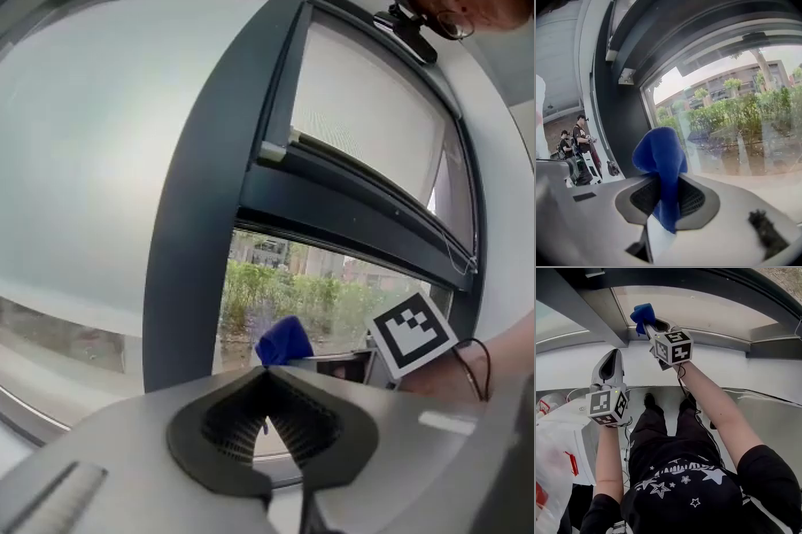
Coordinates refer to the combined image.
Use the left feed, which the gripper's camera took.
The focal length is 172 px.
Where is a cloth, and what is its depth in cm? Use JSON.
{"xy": [282, 339], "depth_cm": 21.4}
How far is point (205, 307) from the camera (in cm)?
16.8
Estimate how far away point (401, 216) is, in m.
0.264
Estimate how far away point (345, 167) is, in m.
0.217
